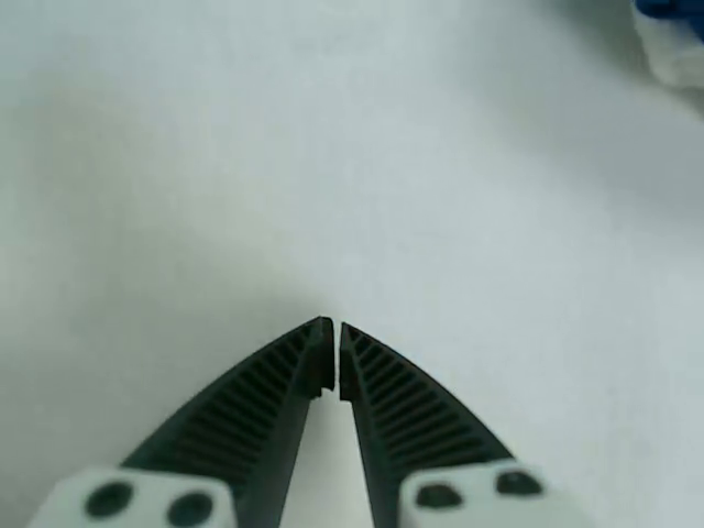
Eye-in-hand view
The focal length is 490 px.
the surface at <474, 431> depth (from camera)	9 centimetres.
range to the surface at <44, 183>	14 centimetres.
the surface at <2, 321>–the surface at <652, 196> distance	18 centimetres.
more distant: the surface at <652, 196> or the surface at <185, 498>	The surface at <652, 196>.
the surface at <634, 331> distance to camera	14 centimetres.
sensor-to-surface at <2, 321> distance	14 centimetres.
